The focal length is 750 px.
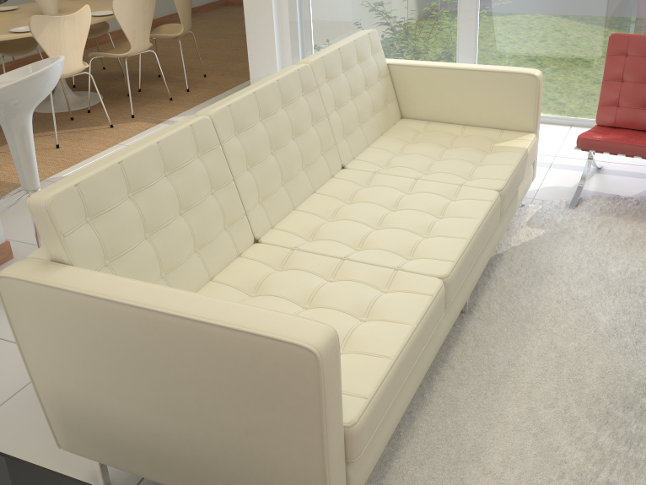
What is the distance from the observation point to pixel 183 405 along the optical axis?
1.91 m

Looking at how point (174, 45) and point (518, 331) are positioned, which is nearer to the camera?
point (518, 331)

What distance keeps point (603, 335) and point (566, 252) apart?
681 millimetres

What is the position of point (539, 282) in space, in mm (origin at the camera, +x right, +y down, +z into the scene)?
(942, 176, 3236)

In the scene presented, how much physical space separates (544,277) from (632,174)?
1.43 metres

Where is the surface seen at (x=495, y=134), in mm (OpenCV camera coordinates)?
(874, -547, 3738)

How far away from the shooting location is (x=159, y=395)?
1934 mm

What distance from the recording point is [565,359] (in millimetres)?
2750

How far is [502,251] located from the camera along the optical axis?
3.52 m

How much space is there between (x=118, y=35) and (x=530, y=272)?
6.71m

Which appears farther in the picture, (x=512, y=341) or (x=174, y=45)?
(x=174, y=45)

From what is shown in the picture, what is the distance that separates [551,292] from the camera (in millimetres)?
3174

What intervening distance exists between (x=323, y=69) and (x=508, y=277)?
4.07ft

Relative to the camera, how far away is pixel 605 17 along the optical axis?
4.74 meters

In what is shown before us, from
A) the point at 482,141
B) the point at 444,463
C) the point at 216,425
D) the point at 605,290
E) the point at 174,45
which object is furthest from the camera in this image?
the point at 174,45

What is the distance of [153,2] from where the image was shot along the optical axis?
5772 millimetres

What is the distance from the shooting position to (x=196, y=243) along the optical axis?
8.13 ft

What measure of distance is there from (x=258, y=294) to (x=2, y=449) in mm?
976

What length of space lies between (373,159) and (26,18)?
12.0ft

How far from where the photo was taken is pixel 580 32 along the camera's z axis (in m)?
4.84

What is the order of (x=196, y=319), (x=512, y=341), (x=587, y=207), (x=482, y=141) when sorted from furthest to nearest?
(x=587, y=207)
(x=482, y=141)
(x=512, y=341)
(x=196, y=319)

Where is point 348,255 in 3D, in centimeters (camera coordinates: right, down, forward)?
(9, 5, 264)
